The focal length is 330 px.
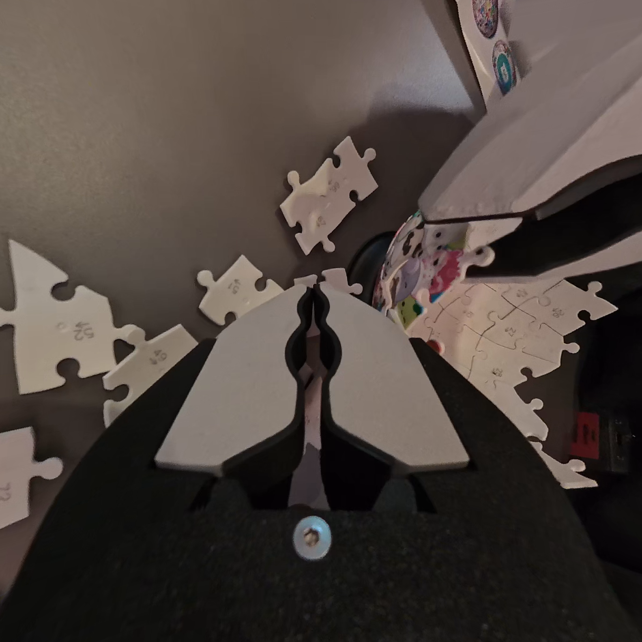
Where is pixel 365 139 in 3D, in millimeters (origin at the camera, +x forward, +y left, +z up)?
(167, -22, 94)

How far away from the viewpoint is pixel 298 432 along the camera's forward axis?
7.2 cm

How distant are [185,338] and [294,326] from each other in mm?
43

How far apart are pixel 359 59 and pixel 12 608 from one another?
216 millimetres

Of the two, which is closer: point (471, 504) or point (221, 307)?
point (471, 504)

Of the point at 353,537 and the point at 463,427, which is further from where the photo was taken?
the point at 463,427

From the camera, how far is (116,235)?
0.10m

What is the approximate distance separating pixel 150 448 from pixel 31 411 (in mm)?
54

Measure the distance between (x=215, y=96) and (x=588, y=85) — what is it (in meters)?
0.11

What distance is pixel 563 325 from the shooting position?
17.8 centimetres

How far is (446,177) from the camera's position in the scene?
7.6 centimetres

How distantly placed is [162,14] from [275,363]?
4.83 inches

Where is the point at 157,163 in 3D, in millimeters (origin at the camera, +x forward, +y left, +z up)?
(108, 56, 53)

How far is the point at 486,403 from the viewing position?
3.01 inches

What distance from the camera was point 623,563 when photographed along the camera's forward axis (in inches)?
12.17

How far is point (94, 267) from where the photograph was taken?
99 mm

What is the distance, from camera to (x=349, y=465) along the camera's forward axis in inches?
2.82

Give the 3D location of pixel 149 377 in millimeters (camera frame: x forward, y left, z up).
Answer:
(109, 57, -19)

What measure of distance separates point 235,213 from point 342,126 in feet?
0.25

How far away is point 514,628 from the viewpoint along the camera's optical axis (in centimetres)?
4.2

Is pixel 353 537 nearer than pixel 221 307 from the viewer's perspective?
Yes

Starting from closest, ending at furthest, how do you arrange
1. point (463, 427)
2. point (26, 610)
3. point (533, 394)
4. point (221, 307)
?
point (26, 610)
point (463, 427)
point (221, 307)
point (533, 394)

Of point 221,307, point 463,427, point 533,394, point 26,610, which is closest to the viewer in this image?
point 26,610
